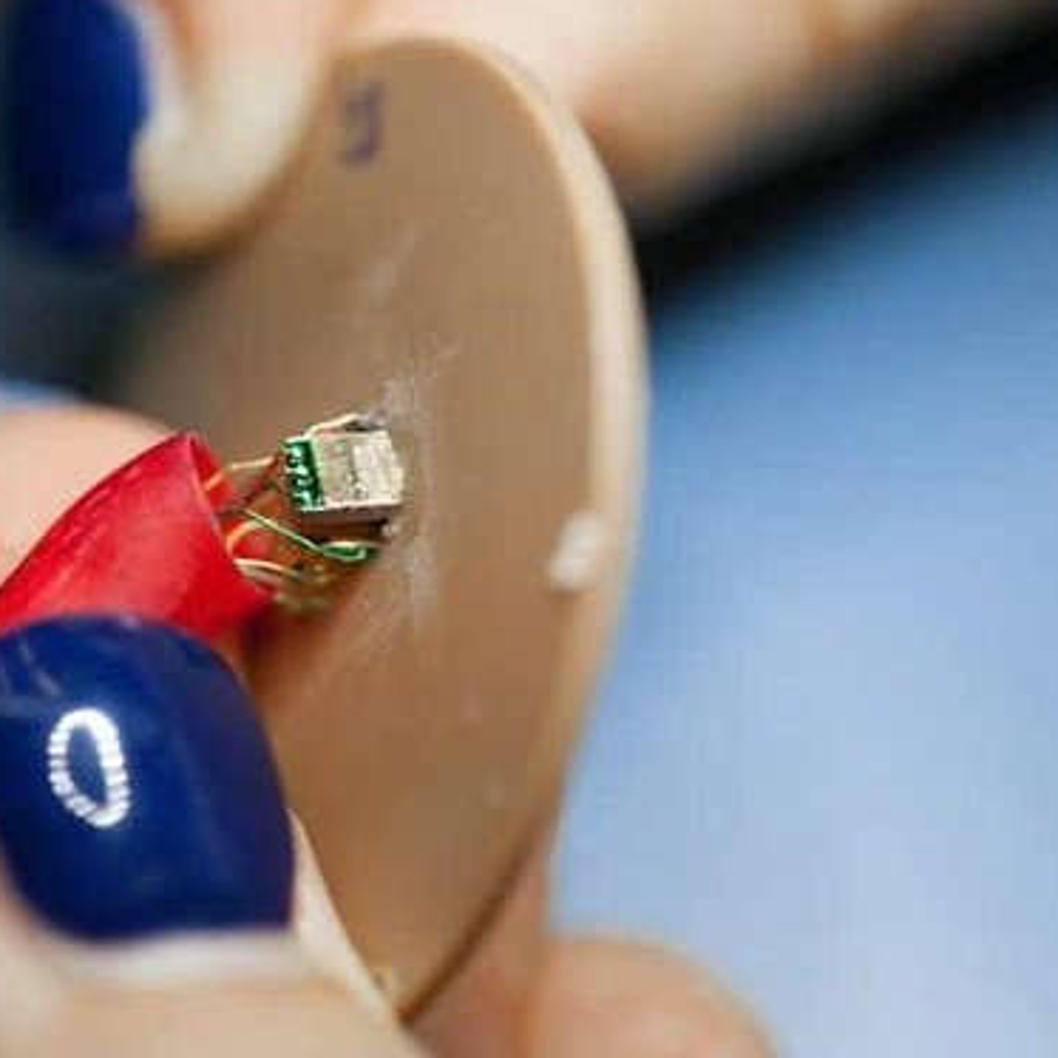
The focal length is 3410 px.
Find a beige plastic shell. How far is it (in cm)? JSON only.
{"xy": [494, 452], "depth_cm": 14.4}
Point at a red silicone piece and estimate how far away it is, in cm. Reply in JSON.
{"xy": [134, 554], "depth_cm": 15.2}
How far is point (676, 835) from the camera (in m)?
0.189
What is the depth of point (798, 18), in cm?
19.2
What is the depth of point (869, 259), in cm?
20.8
